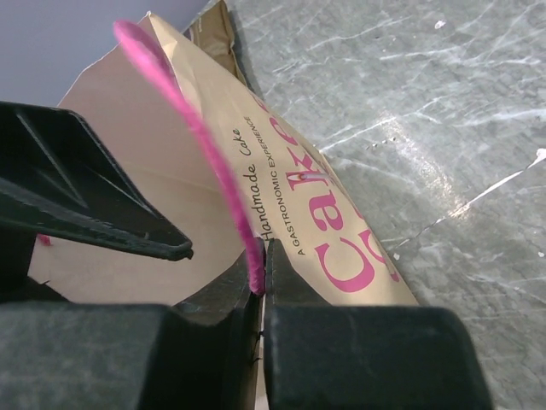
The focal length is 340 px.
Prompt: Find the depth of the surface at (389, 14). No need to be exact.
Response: The range from the camera to the surface at (389, 14) is 0.40m.

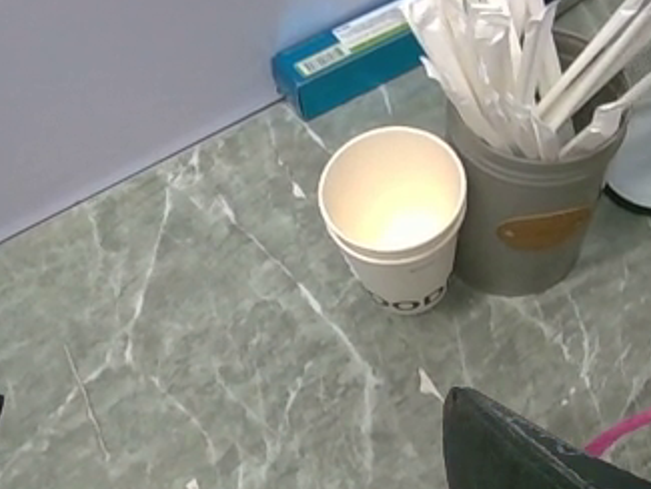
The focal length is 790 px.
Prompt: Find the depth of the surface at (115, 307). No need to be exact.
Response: The range from the camera to the surface at (115, 307) is 0.61m.

